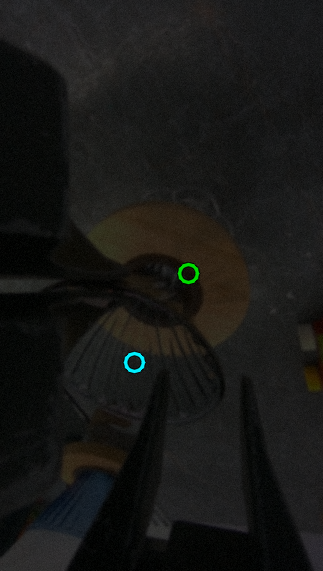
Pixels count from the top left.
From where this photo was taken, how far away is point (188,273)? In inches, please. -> 7.3 inches
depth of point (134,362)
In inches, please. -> 8.1 inches
